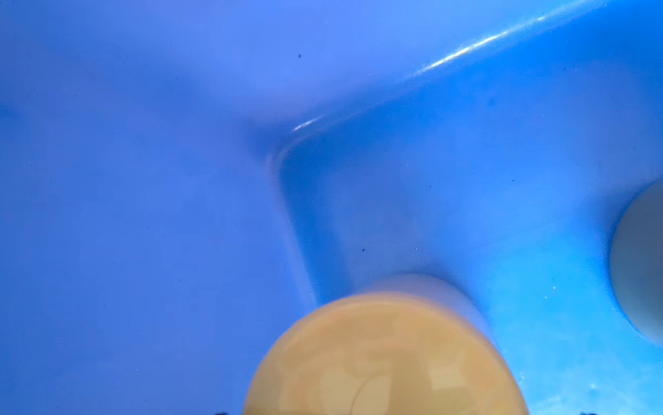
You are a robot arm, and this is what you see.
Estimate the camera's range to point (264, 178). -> approximately 0.196 m
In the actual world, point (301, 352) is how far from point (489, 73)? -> approximately 0.150 m
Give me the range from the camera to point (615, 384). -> approximately 0.137 m
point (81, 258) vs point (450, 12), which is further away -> point (450, 12)
